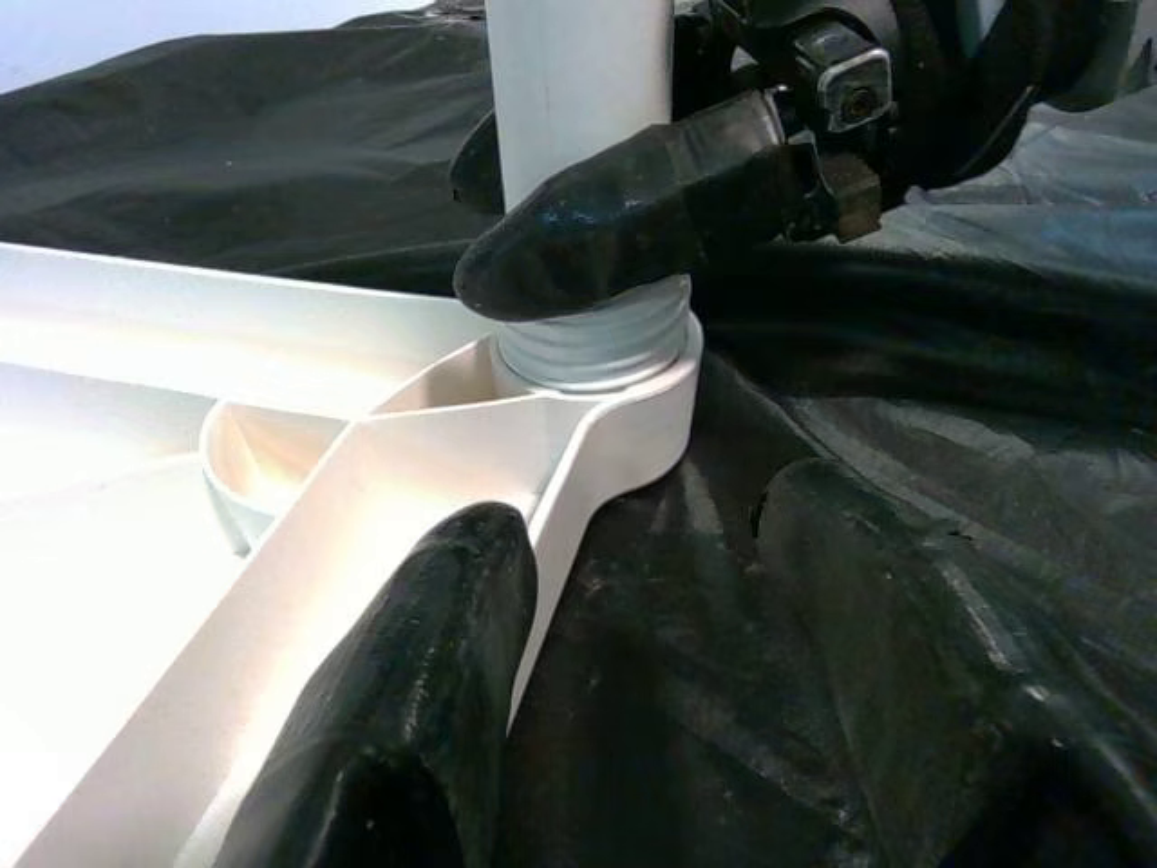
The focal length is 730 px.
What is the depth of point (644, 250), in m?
0.14
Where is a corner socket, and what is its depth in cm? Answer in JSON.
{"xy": [597, 387], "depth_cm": 16.8}
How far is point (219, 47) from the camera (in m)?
0.43
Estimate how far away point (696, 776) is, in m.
0.13
